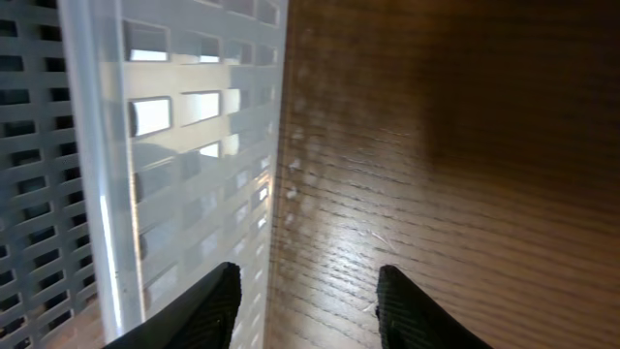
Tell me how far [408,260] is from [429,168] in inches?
1.66

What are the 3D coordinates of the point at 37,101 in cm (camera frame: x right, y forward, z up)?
(-12.1, 13.9, 3.2)

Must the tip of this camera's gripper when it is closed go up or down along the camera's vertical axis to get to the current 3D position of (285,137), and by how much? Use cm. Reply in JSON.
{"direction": "up", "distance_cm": 5.1}

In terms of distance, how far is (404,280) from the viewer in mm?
83

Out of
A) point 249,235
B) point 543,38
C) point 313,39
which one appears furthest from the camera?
point 249,235

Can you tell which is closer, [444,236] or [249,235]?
[444,236]

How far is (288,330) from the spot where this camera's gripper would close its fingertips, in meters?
0.09

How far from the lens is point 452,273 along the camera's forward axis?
132 mm

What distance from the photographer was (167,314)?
0.207ft

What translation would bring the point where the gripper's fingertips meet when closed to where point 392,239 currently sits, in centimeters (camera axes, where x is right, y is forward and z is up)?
(3.7, 4.1, 0.6)

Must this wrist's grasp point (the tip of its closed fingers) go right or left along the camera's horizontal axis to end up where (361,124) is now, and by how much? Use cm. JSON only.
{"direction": "right", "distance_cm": 2.2}

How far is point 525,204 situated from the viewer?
0.12 m

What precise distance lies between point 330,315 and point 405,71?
120mm

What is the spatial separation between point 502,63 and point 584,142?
38 mm

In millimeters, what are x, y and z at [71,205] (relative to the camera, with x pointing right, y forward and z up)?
(-124, 164, -17)

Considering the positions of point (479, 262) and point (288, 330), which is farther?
point (288, 330)

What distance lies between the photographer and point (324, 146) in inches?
5.27

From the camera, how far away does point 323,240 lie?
14.7 centimetres

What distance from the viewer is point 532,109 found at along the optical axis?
10.6 centimetres

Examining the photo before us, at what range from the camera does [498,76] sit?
0.11m

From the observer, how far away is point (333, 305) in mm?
156

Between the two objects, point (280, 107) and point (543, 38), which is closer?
point (543, 38)

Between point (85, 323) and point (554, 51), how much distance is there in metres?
0.26

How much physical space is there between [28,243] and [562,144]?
0.750 feet

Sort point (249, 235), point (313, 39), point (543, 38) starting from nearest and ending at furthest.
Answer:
point (543, 38), point (313, 39), point (249, 235)

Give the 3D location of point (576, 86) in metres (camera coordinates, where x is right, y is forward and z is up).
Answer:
(0.087, 0.101, 0.028)

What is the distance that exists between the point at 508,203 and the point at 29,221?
209 mm
